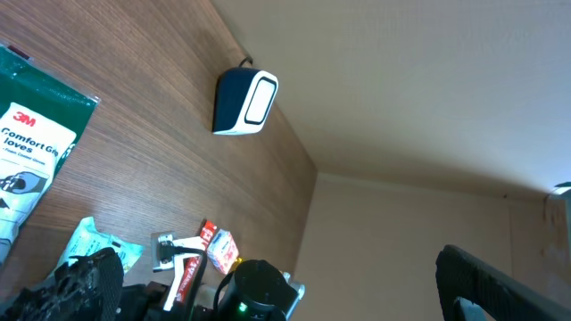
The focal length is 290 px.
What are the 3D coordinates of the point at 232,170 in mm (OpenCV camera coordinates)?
(-109, 20, 588)

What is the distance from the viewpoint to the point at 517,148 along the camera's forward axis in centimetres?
62.7

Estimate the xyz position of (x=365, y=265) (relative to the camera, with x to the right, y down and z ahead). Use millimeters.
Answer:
(271, 356, 983)

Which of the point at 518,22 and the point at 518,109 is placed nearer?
the point at 518,22

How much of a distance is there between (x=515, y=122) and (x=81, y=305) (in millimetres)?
696

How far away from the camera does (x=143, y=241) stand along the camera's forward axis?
1.313 feet

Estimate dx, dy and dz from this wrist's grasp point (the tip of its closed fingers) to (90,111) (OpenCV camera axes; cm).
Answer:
(-20.7, -8.6, 21.0)

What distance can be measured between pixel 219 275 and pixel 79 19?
48.5 cm

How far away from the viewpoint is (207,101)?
0.49 meters

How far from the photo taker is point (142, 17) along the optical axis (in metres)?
0.36

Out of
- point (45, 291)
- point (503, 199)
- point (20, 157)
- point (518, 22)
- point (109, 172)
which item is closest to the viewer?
point (45, 291)

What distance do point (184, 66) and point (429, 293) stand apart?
94.1cm

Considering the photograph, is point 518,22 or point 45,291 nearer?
point 45,291

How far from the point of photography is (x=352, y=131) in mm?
769

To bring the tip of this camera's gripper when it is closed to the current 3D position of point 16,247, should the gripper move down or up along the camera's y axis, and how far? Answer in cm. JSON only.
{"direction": "down", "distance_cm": 4.7}

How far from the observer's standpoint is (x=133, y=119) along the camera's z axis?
1.197 feet

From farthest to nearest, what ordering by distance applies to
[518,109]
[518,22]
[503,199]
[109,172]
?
[503,199] > [518,109] > [518,22] > [109,172]

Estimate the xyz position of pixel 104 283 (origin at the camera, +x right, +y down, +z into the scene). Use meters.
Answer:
(-0.049, 0.033, 0.078)

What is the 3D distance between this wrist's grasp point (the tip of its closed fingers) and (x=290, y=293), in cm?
21.4

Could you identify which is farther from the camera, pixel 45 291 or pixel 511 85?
pixel 511 85

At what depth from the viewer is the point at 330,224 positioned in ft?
3.52

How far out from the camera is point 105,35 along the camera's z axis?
12.59 inches

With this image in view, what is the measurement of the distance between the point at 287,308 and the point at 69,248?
24.1cm

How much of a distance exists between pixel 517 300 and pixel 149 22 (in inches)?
17.10

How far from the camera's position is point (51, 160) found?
0.27 meters

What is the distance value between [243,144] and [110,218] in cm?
30.8

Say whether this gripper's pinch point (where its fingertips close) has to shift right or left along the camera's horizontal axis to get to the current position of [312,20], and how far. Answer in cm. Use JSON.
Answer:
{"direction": "right", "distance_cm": 4.3}
